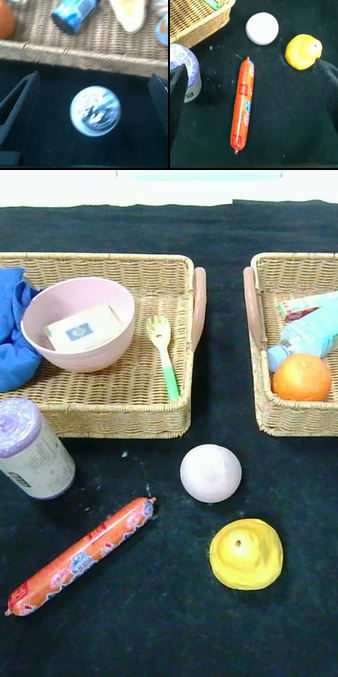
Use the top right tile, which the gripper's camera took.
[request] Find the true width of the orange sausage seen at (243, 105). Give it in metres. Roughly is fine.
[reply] Just about 0.03m.
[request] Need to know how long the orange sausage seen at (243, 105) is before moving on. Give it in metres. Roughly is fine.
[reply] I'd say 0.18m.
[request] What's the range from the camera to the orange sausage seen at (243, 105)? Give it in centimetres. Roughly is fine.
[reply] It's 30cm away.
